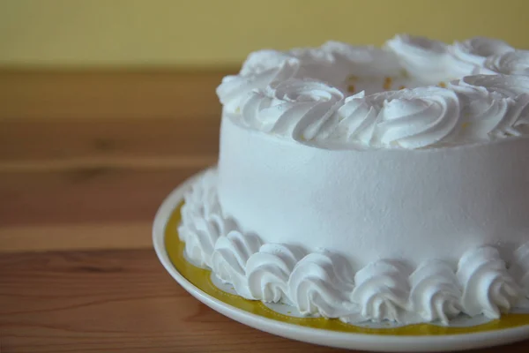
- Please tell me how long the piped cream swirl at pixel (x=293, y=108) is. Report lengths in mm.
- Maybe 45 mm.
